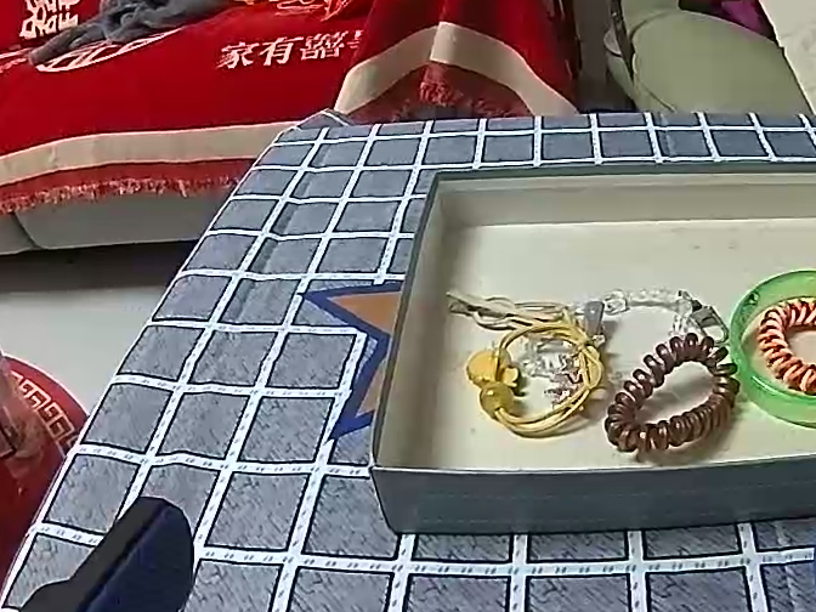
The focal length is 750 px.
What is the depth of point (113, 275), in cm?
136.5
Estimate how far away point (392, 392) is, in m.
0.274
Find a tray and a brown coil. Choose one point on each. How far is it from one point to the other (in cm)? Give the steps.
Tray: pixel (571, 233), depth ≈ 40.4 cm
Brown coil: pixel (692, 425), depth ≈ 26.6 cm
Offset across the image ≈ 8.6 cm
Depth offset = 40.4 − 26.6 = 13.8 cm
Distance = √(offset across the image² + depth offset²) = √(8.6² + 13.8²) = 16.3 cm
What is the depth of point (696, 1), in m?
1.005
